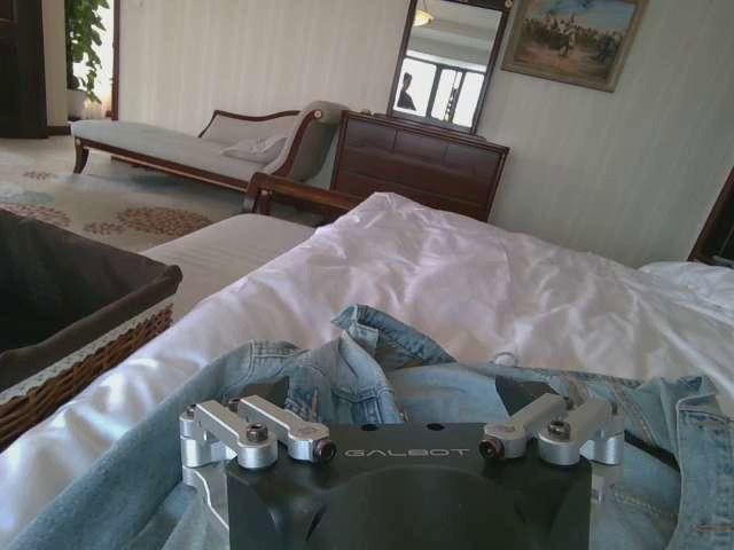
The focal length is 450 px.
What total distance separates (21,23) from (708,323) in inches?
195.27

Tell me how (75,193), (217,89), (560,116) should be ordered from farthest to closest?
(217,89) → (560,116) → (75,193)

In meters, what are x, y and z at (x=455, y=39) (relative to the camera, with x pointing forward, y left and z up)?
(3.212, -0.616, 1.724)

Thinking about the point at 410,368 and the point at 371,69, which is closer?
the point at 410,368

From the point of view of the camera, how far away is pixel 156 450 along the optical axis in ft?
1.052

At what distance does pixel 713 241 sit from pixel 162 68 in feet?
14.574

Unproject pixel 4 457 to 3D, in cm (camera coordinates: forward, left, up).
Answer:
(32.1, 26.2, -12.7)

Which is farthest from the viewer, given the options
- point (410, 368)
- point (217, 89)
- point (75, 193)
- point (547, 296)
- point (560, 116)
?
point (217, 89)

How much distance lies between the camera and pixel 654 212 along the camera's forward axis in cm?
334.2

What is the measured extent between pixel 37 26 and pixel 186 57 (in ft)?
4.398

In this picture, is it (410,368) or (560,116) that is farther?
(560,116)

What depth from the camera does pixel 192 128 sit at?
381.2 cm

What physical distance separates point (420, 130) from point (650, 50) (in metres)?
1.657

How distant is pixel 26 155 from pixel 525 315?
4101mm

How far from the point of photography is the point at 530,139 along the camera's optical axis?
3354 millimetres

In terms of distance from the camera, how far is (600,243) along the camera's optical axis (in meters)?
3.484

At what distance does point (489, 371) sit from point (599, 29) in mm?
3397

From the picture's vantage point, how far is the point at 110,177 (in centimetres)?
344.3

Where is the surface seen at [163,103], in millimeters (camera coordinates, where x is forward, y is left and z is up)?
(3788, 1740, 1494)

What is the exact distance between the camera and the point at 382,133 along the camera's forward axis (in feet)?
10.140

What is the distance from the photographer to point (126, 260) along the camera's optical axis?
63.1 centimetres

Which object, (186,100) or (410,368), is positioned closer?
(410,368)

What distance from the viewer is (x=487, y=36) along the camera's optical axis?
316.7 cm
